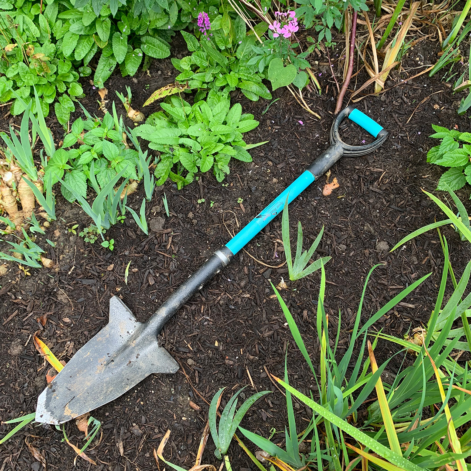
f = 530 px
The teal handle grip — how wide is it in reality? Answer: Approximately 0.1 ft
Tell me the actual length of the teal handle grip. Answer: Approximately 0.3 ft
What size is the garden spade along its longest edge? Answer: Approximately 3.4 ft
